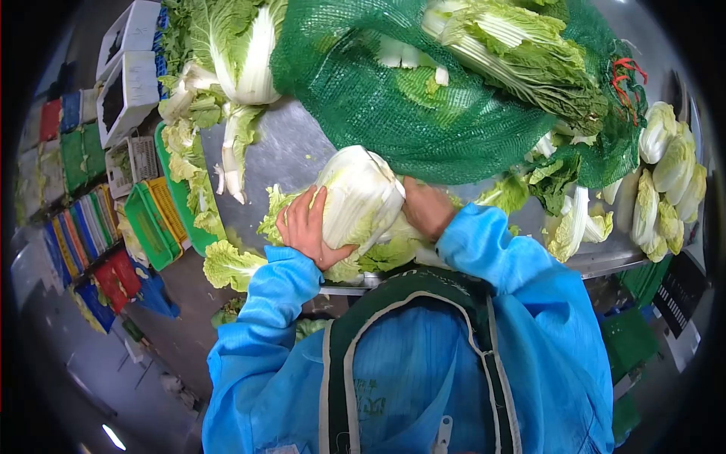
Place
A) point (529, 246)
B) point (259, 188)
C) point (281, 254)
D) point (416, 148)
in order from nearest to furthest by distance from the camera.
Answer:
point (529, 246), point (416, 148), point (281, 254), point (259, 188)

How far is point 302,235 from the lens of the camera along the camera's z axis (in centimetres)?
35.9

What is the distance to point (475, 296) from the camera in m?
0.293

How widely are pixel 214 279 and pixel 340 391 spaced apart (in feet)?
1.483

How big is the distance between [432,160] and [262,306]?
13.31 inches

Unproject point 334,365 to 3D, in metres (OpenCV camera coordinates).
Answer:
(-0.029, 0.129, 0.193)

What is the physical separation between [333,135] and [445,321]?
1.034 feet

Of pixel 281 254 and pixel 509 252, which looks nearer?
pixel 509 252

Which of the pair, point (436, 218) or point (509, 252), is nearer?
point (509, 252)

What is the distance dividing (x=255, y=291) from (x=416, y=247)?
0.291 metres

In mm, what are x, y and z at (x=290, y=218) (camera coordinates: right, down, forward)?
(-121, -18, 366)

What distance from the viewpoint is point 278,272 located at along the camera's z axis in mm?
350

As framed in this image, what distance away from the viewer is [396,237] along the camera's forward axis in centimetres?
45.7

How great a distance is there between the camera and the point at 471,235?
289 millimetres

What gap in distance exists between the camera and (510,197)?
0.358 m

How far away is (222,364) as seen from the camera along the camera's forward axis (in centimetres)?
23.1

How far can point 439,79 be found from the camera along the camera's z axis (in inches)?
10.44

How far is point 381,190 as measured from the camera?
0.334 m

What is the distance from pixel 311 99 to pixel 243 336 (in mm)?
360

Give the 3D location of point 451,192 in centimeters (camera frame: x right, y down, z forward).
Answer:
(15.7, -6.7, 40.1)

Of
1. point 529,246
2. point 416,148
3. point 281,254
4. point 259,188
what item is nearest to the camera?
point 529,246

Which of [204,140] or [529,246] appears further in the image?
[204,140]

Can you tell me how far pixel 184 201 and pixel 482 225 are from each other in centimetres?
94.9
